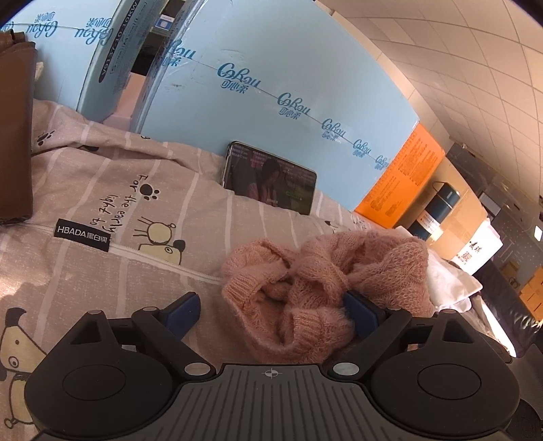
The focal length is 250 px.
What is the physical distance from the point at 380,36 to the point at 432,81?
1.16 m

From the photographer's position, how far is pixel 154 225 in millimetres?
200

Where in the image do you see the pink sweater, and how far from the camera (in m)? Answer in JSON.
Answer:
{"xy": [326, 282], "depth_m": 0.127}

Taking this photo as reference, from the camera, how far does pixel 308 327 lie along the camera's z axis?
0.11m

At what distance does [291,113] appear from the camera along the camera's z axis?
0.31 metres

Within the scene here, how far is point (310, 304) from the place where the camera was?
0.419 feet

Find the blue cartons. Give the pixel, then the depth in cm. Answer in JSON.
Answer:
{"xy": [272, 88], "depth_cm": 27.6}

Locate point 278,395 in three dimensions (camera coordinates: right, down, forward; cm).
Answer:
(0.1, 3.7, 5.0)

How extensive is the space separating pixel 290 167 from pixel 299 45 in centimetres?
17.9

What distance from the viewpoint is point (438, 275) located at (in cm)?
44.6

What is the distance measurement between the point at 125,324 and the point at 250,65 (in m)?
0.28

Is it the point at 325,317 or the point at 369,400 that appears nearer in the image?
the point at 369,400

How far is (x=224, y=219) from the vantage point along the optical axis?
0.823 ft

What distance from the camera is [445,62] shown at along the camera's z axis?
88.11 inches

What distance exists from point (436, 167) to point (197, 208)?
25.43 inches

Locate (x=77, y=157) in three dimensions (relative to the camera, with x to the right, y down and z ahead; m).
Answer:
(-0.171, -0.066, 0.166)

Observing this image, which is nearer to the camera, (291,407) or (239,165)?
(291,407)

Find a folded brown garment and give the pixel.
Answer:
[15,136]

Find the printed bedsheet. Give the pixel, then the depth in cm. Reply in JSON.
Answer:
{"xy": [102, 170], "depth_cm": 18.3}

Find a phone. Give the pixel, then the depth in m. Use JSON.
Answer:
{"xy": [268, 178], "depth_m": 0.343}

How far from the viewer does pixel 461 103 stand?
294.0 centimetres

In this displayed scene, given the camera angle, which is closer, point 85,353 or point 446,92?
point 85,353
